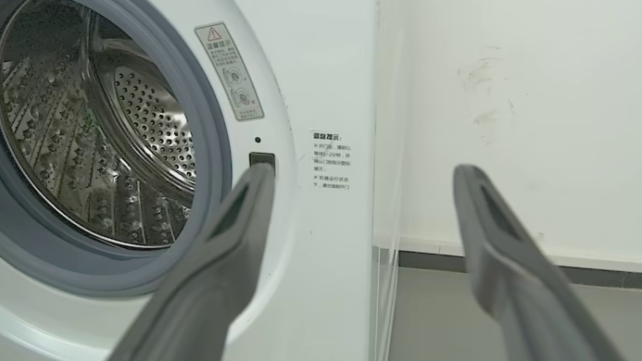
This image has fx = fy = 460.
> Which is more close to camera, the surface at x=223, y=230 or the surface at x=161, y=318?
The surface at x=161, y=318
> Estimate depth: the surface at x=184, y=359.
71 millimetres
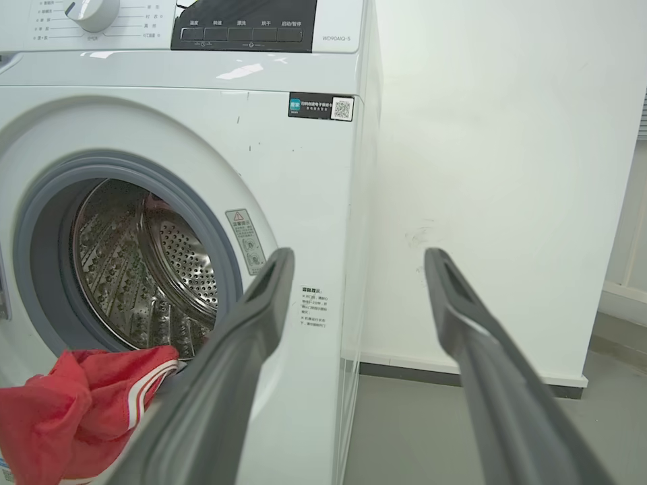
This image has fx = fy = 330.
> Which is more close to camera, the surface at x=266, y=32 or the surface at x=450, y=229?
The surface at x=266, y=32
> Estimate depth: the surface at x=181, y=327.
831 millimetres
